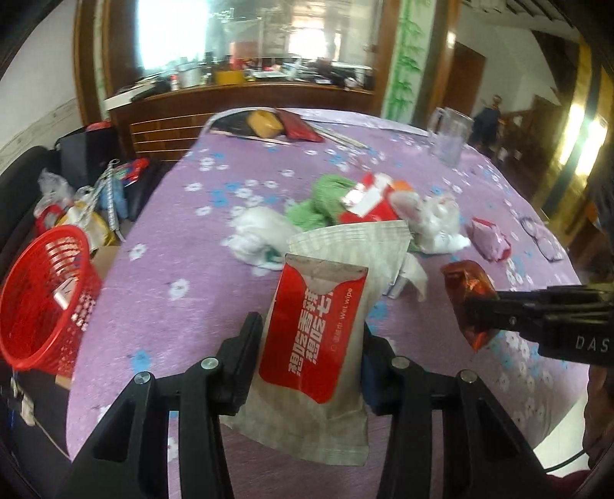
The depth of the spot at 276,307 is 0.11 metres.
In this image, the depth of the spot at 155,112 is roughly 0.72 metres.
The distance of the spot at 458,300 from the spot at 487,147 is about 3.44 metres.
